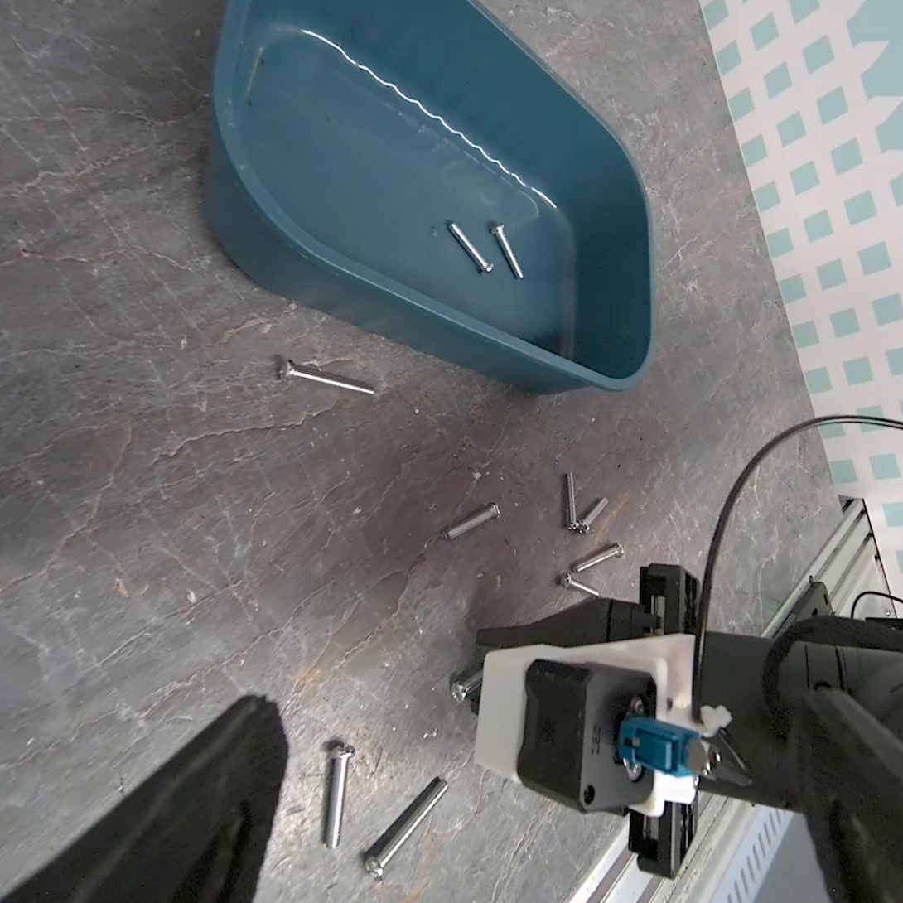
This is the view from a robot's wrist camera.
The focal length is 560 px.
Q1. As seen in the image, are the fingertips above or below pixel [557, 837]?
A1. above

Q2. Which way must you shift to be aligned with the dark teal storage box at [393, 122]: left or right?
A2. left

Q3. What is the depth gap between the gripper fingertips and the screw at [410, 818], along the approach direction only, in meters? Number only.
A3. 0.076

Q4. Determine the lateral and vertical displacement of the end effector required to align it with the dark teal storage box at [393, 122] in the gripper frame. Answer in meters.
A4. left by 0.074, then up by 0.085

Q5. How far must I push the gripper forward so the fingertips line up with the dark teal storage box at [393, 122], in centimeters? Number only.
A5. 27.6

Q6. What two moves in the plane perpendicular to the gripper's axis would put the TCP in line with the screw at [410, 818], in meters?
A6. left by 0.051, then down by 0.162

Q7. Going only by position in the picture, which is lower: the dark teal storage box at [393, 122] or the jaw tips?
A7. the jaw tips

